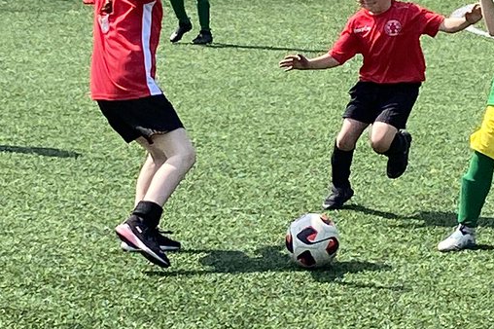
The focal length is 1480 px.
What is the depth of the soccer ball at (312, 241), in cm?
612.1
